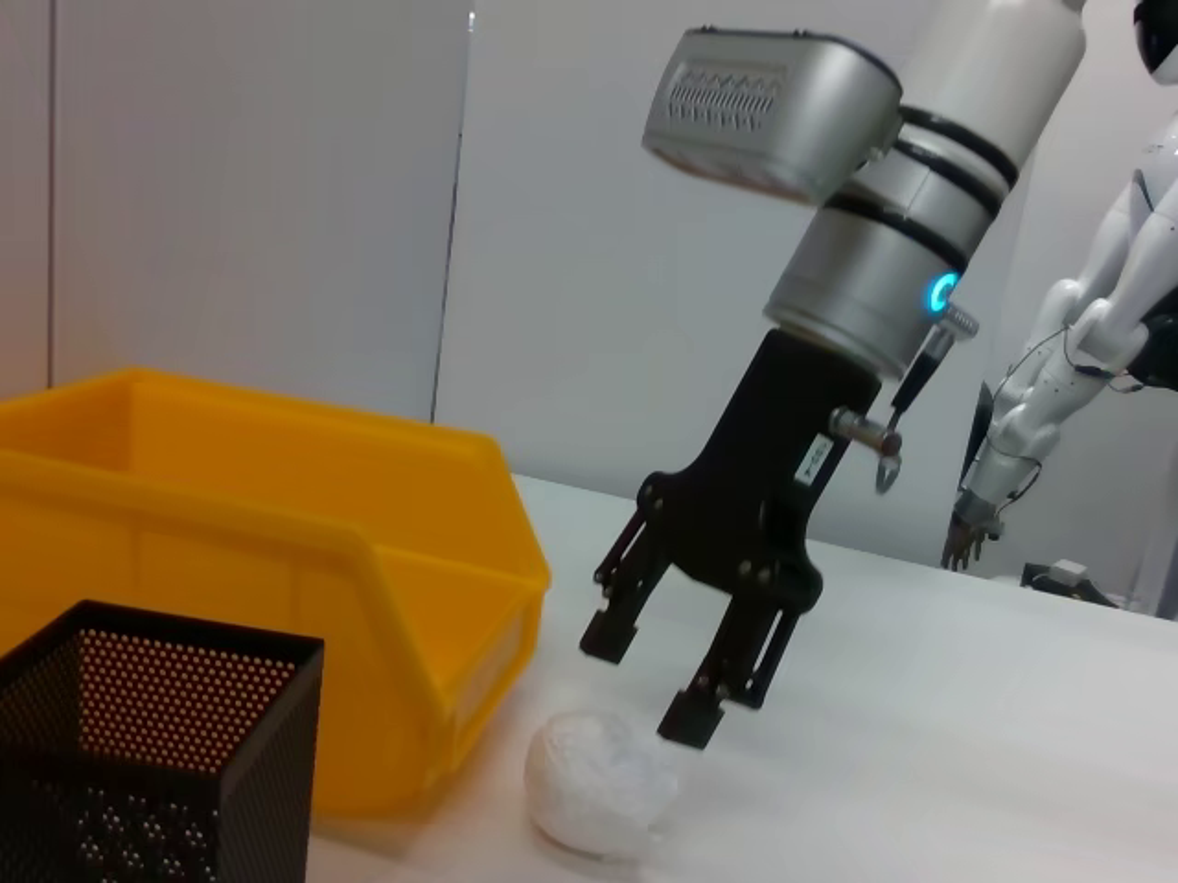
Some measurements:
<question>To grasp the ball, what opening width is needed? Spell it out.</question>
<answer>Fifty-five millimetres.</answer>
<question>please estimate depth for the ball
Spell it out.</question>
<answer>Four hundred twenty millimetres.</answer>
